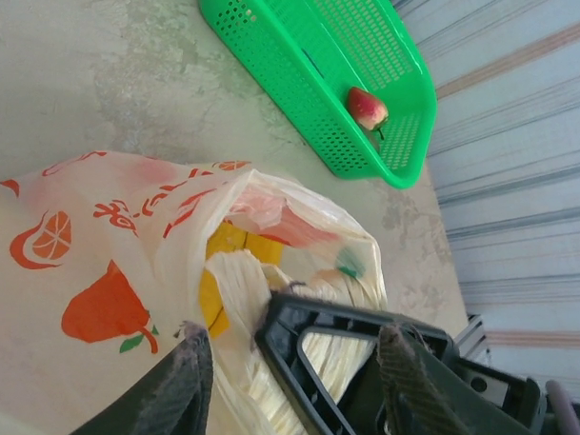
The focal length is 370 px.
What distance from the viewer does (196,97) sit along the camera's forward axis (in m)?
0.396

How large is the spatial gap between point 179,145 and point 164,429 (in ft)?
1.106

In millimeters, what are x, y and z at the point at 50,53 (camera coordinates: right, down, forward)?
(-199, -136, 304)

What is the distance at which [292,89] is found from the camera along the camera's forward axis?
43.2cm

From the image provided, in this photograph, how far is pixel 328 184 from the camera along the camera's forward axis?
519 mm

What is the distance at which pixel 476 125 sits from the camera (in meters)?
0.736

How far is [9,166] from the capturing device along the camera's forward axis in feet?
0.884

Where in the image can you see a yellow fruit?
(214,296)

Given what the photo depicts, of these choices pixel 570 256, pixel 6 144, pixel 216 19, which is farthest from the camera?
pixel 570 256

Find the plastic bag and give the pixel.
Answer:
[104,238]

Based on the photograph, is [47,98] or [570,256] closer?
[47,98]

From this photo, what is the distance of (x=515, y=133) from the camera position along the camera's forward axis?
0.691 m

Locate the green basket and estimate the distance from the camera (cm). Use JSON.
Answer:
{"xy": [303, 96], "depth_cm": 43.1}

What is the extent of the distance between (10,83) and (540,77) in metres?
0.772

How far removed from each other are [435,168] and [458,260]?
7.98 inches

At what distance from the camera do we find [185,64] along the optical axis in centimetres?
39.4

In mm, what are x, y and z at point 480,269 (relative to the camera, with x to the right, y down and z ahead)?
(395, 109, 767)

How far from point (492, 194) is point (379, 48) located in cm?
37.6

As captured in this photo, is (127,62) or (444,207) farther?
(444,207)

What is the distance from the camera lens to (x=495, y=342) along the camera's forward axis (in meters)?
0.764
